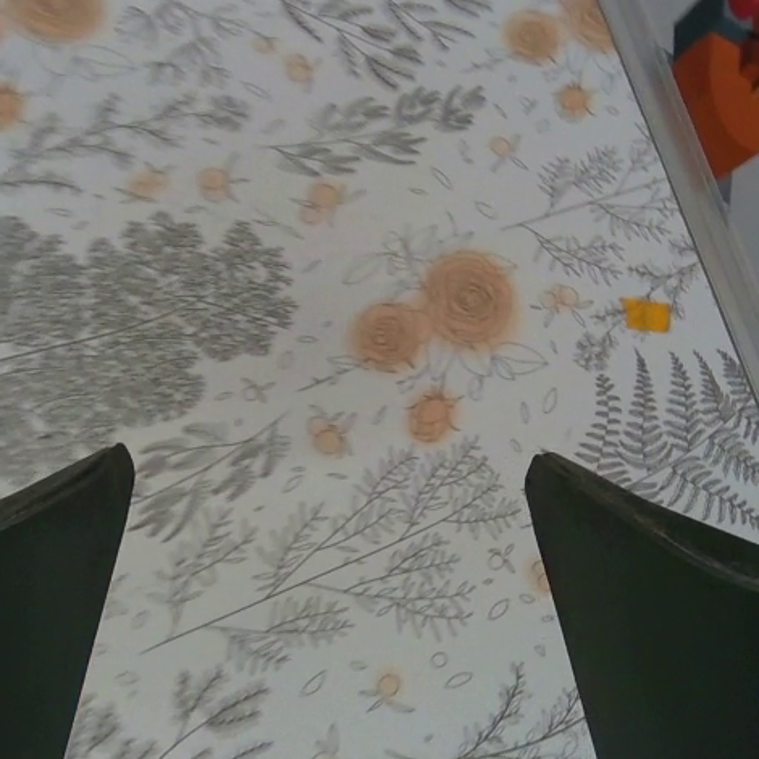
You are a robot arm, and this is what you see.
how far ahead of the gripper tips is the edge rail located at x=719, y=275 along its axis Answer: Around 15.9 centimetres
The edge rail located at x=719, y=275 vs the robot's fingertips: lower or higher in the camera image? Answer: Higher
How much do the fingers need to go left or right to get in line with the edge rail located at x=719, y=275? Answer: Right: 18.9 centimetres
